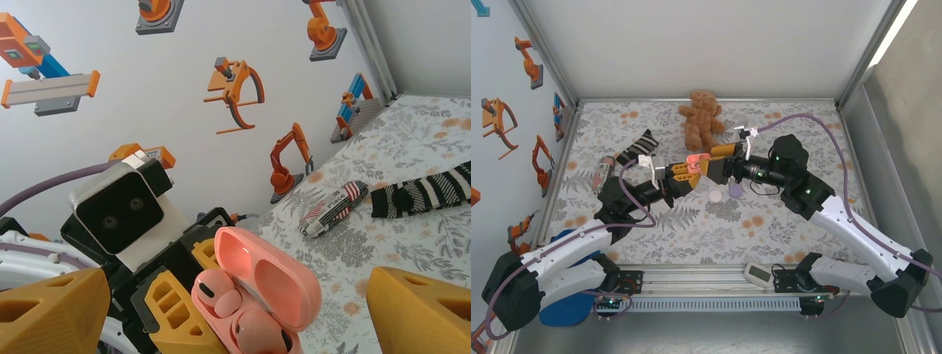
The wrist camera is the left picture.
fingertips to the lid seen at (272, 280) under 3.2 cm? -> Yes
